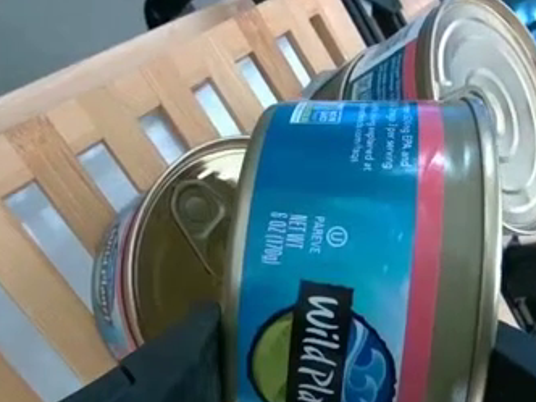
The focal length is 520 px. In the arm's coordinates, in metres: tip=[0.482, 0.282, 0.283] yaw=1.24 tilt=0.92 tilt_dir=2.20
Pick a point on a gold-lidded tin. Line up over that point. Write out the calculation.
Gold-lidded tin: pixel (163, 238)
Where the gripper would land: (329, 325)
Gap right in the picture ≈ -0.021 m
Gap up in the picture ≈ 0.027 m
Picture right, in the arm's axes = (cos(yaw), sin(yaw)) = (cos(1.24), sin(1.24)) = (0.325, 0.946)
Picture up, in the arm's axes = (-sin(yaw), cos(yaw)) = (-0.946, 0.325)
Move = gap right × picture right + gap up × picture up = -0.021 × (0.325, 0.946) + 0.027 × (-0.946, 0.325) = (-0.032, -0.011) m
Goal = tip + move = (0.482, 0.282) + (-0.032, -0.011) = (0.450, 0.271) m
Length of the move = √((-0.032)² + (-0.011)²) = 0.034 m
Lined up already (within 0.02 m)? 0.034 ≥ 0.02, so no
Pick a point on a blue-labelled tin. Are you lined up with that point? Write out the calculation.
Blue-labelled tin: pixel (357, 294)
Where the gripper would land: (329, 325)
Gap right in the picture ≈ -0.015 m (as if seen from straight overhead; perspective puts the point's pixel right of the landing spot)
Gap up in the picture ≈ 0.000 m
Picture right, in the arm's axes = (cos(yaw), sin(yaw)) = (cos(1.24), sin(1.24)) = (0.325, 0.946)
Picture up, in the arm's axes = (-sin(yaw), cos(yaw)) = (-0.946, 0.325)
Move = gap right × picture right + gap up × picture up = -0.015 × (0.325, 0.946) + 0.000 × (-0.946, 0.325) = (-0.005, -0.014) m
Goal = tip + move = (0.482, 0.282) + (-0.005, -0.014) = (0.477, 0.268) m
Length of the move = √((-0.005)² + (-0.014)²) = 0.015 m
Lined up (within 0.02 m)? 0.015 < 0.02, so yes
